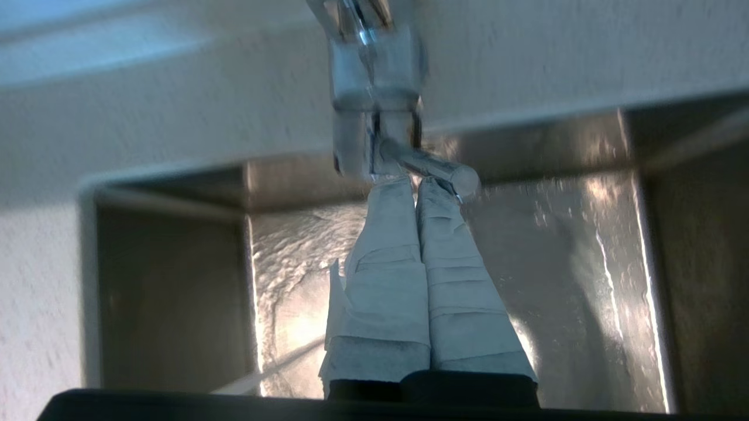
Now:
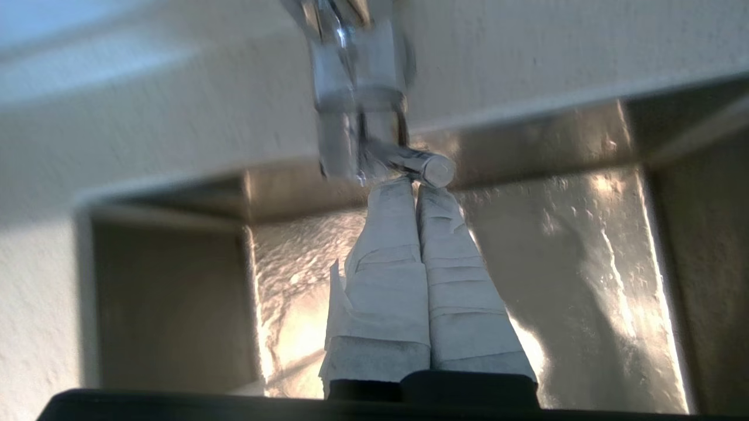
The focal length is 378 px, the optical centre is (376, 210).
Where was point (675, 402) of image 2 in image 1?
[657, 399]
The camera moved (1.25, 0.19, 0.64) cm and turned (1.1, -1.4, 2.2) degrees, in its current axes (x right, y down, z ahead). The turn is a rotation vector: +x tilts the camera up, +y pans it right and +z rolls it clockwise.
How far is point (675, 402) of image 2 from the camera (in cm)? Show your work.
Match in image 1: (657, 399)
Lens distortion: small
Corrected for the turn = (657, 399) rotated by (-1.1, 1.4, -2.2) degrees = (682, 400)
Shift in x = 682 - 675 = 7 px, too small to triangulate
Depth ≈ 40.1 cm
